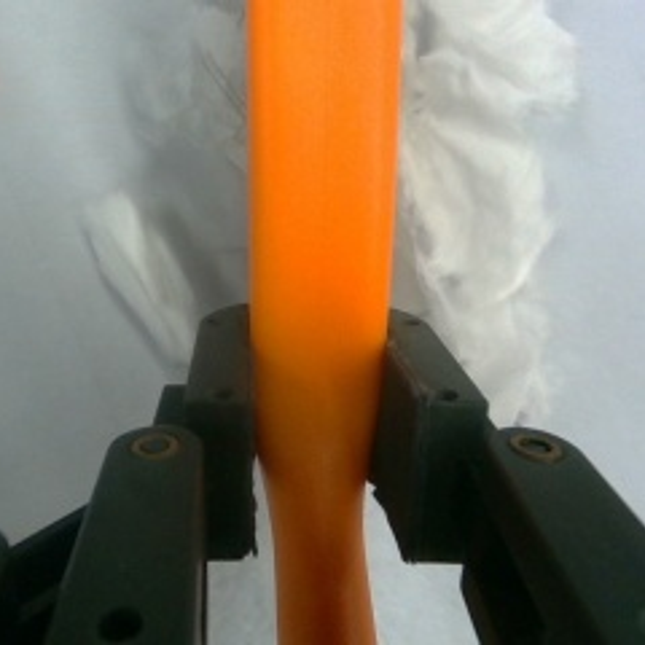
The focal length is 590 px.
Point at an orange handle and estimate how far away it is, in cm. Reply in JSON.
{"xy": [323, 44], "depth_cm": 7.7}
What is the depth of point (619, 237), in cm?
16.8
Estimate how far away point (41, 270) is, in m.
0.157
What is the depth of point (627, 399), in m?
0.169
